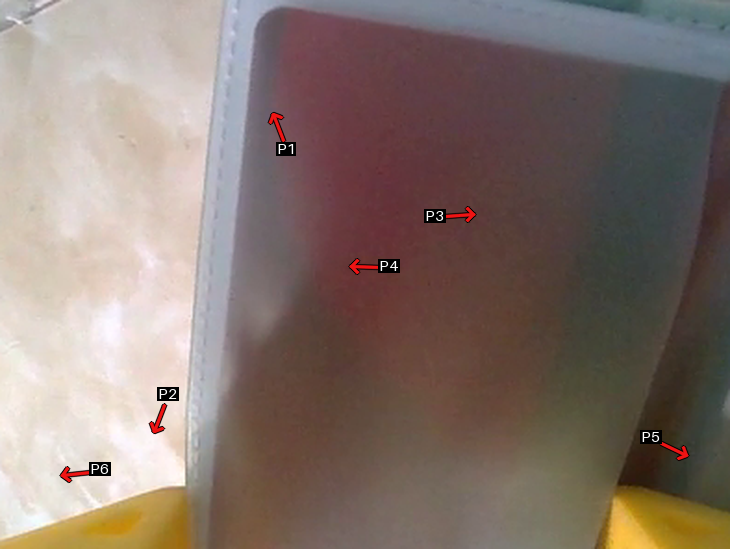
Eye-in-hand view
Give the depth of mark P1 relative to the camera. roughly 7.7 cm
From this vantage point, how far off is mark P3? roughly 7.7 cm
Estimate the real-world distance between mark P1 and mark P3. roughly 2.4 cm
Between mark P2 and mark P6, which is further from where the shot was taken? mark P6
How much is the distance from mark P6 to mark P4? roughly 13.9 cm
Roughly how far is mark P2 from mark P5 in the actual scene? roughly 11.2 cm
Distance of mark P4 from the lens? roughly 8.0 cm
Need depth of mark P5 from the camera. roughly 8.6 cm
